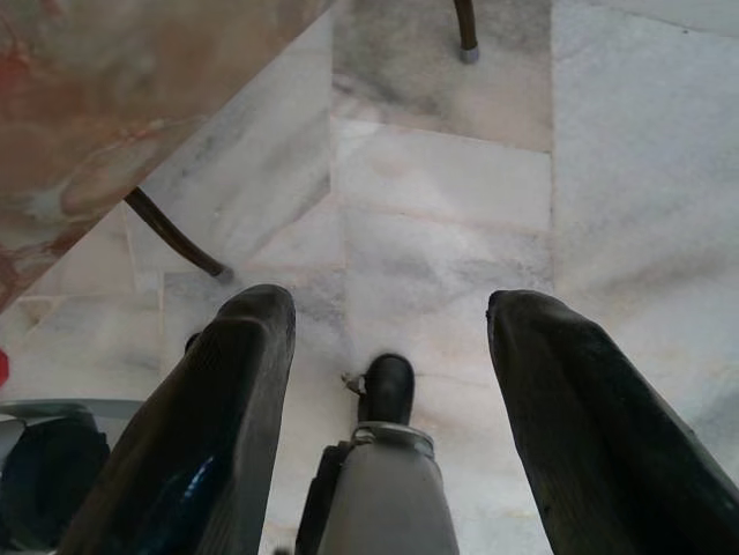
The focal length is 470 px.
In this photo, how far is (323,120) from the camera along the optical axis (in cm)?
68.0

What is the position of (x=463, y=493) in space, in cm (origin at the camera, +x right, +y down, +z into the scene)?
(13.0, 30.5, 64.7)

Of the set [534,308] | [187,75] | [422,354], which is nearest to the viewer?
[534,308]

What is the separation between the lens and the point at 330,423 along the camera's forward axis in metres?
0.664

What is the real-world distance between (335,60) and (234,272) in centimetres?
34.0

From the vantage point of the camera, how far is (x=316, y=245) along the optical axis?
0.675 meters

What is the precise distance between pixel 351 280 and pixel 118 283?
0.342 metres

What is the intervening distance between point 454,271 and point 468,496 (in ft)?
1.028

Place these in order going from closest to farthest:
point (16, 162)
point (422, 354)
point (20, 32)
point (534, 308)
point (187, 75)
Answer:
point (534, 308), point (20, 32), point (16, 162), point (187, 75), point (422, 354)

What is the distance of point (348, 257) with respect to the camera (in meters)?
0.671

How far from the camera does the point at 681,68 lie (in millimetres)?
669

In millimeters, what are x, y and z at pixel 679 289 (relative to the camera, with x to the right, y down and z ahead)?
(434, 23, 652)

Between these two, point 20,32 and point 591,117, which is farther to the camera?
point 591,117

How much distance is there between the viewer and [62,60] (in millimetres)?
294

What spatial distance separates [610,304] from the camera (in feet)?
2.148

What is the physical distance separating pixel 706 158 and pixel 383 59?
0.485 m

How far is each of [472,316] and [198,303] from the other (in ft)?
1.295

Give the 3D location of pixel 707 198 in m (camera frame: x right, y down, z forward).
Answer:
(0.483, -0.107, 0.666)

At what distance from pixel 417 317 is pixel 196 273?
325mm

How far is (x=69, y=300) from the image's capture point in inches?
26.92

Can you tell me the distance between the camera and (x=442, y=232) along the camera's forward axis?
66.6 cm

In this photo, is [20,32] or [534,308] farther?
[20,32]
